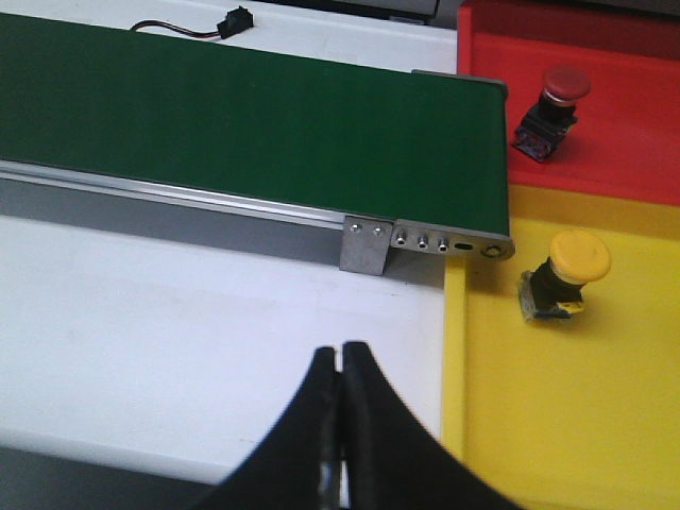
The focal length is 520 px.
Which vertical line of a 3x3 composition grid lies farther from the red tray near (622, 148): right or left?
Options: left | right
left
Which way should the wrist camera pan, left or right, to bring the yellow tray near (560, 408) to the middle of the image?
Options: right | left
right
